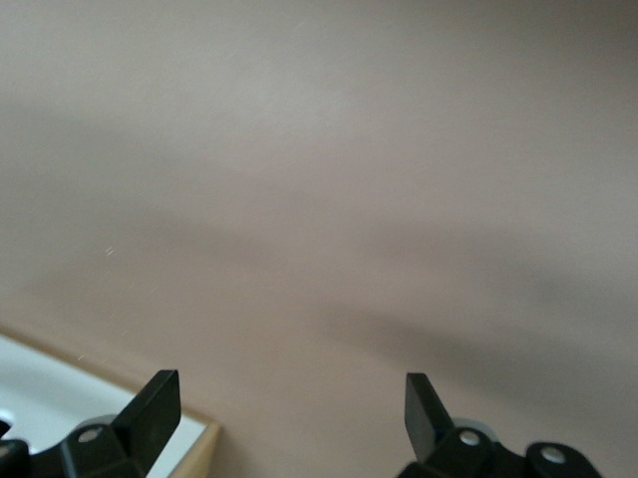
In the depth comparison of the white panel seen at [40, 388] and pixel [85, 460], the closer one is pixel [85, 460].
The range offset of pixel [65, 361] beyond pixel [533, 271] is 11.1 centimeters.
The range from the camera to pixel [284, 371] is 38.4 centimeters.
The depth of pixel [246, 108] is 34.1 centimeters.
